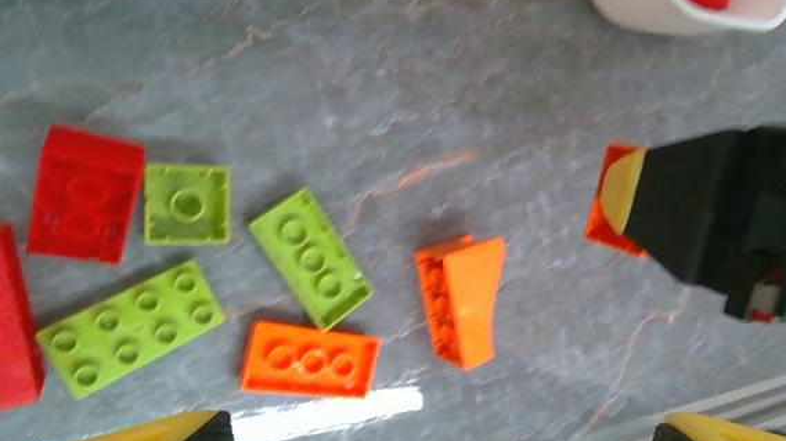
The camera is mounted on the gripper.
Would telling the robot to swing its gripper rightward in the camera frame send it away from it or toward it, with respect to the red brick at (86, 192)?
Away from it
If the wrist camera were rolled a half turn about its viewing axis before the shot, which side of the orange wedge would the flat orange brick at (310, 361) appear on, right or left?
Right
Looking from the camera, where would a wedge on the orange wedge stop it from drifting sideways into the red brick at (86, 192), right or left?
Left
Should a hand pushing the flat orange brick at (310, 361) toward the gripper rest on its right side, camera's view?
No
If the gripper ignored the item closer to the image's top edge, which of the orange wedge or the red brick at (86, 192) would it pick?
The orange wedge
